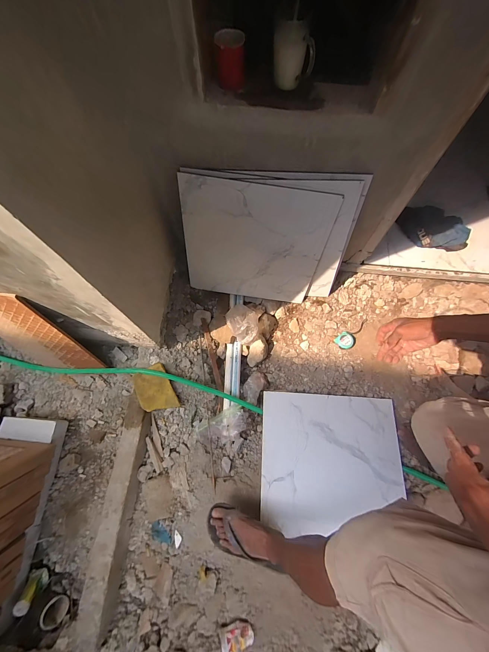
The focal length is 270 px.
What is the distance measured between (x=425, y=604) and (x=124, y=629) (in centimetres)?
94.5

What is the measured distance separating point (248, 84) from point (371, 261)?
0.794m

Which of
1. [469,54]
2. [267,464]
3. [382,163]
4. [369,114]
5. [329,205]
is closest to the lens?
[469,54]

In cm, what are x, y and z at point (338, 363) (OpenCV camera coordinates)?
(37.9, 15.0, 107.0)

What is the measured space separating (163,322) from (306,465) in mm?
741

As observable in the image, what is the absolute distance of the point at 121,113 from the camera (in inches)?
25.10

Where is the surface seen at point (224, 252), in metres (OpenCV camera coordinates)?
(-0.073, -0.278, 1.002)

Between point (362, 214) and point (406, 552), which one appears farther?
point (362, 214)

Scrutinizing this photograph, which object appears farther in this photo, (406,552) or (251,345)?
(251,345)

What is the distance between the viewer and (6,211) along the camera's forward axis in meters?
0.375

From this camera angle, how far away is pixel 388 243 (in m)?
1.155

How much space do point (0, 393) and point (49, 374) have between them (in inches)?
6.87

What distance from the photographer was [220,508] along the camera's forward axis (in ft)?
2.594

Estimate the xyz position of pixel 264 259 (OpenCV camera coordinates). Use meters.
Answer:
(0.073, -0.251, 1.000)

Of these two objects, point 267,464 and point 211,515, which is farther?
point 267,464

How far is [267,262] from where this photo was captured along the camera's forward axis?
100.9 cm

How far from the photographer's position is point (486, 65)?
517 mm

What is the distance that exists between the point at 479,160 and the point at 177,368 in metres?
1.502

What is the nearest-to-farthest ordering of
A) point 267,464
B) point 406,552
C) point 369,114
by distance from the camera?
point 406,552
point 369,114
point 267,464

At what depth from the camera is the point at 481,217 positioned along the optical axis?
1.212m

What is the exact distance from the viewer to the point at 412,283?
1162 millimetres

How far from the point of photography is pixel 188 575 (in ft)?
2.842

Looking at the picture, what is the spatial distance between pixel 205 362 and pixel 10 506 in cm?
71.1
